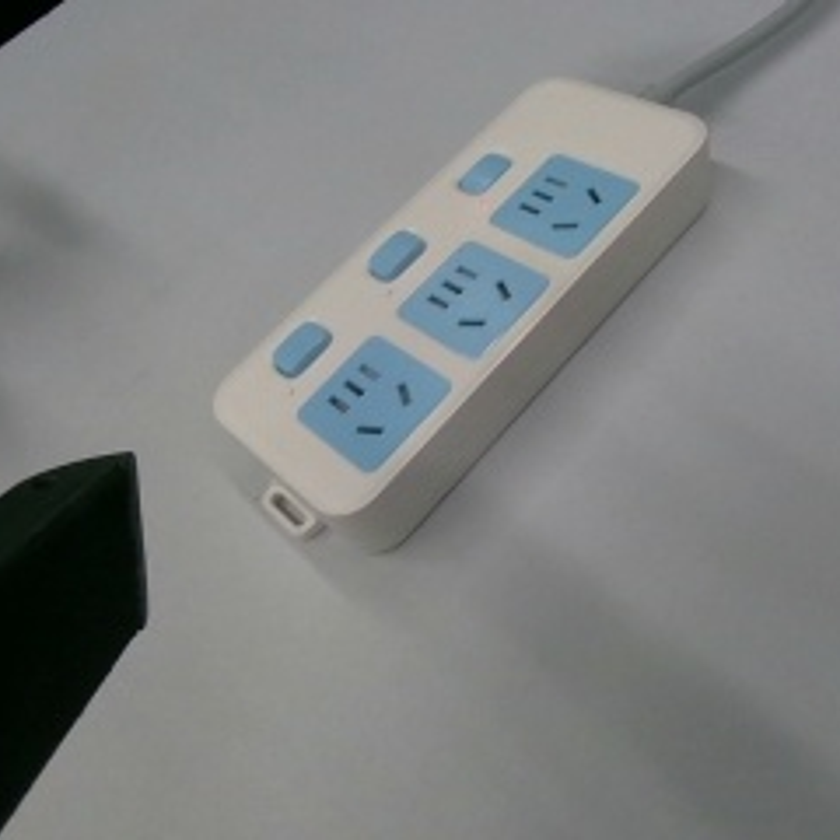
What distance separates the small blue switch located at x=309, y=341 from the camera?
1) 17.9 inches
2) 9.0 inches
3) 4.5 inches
2)
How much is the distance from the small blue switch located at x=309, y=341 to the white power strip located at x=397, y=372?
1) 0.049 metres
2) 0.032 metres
2)
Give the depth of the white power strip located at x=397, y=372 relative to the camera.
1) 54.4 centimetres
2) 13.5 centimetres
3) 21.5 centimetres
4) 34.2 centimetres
3)
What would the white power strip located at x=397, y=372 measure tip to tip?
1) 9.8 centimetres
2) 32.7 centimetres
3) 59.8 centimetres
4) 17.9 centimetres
4)
